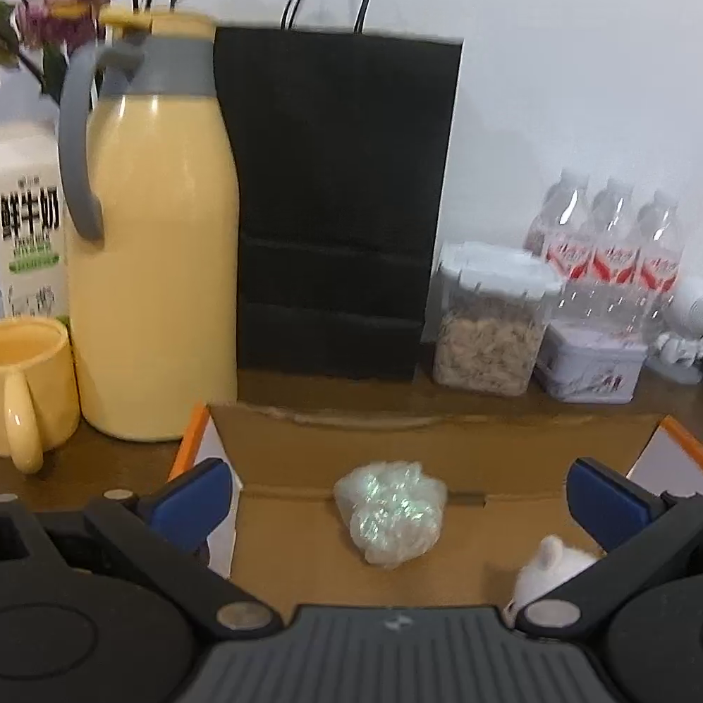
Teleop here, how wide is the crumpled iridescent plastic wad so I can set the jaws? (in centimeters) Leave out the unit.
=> 6.3
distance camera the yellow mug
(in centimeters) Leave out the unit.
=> 27.9
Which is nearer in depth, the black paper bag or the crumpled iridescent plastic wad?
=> crumpled iridescent plastic wad
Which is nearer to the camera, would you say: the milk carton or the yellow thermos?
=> yellow thermos
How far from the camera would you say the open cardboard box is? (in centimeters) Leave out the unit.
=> 33.3
